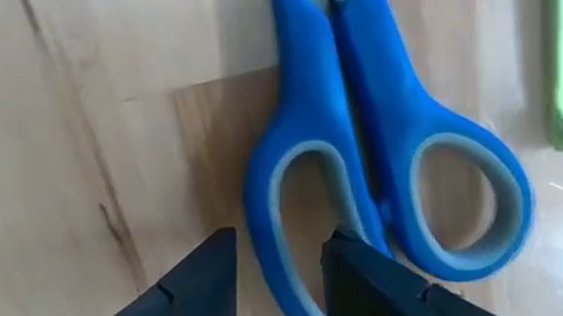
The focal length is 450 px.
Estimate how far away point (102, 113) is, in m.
0.102
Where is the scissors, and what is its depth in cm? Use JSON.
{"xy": [340, 43], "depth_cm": 10.7}
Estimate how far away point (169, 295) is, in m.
0.070
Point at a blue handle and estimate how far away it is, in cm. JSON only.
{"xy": [410, 124], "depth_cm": 10.6}
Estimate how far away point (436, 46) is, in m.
0.116
